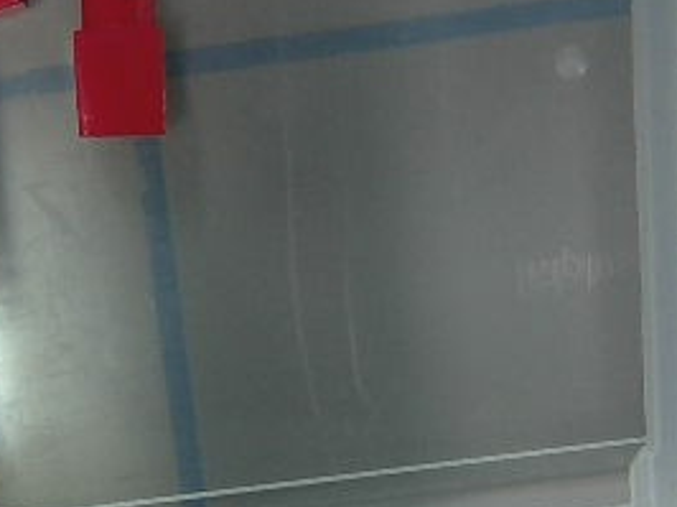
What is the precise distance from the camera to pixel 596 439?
492 mm

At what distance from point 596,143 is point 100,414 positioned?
0.219m

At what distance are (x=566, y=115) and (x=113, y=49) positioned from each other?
17.9 centimetres

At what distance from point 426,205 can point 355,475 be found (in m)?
0.111

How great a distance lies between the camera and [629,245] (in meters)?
0.485

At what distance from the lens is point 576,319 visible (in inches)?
19.09

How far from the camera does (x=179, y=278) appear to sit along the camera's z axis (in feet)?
1.491

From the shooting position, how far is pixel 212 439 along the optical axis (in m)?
0.464

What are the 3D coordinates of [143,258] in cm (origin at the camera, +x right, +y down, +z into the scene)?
(-7.5, 0.2, 45.1)

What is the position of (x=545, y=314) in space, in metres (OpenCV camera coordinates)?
(0.081, 0.025, 0.482)

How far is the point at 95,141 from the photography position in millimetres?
442

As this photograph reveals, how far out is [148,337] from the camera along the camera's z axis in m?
0.455

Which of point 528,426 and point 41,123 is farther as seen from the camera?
point 528,426

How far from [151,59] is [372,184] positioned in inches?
4.12

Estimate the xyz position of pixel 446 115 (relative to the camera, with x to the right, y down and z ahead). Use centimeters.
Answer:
(4.0, -5.2, 46.7)

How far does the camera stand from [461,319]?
477mm

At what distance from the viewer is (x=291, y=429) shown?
1.540ft

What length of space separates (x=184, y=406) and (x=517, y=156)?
0.161 metres

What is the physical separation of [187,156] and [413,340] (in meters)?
0.115

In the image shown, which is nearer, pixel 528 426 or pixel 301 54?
pixel 301 54
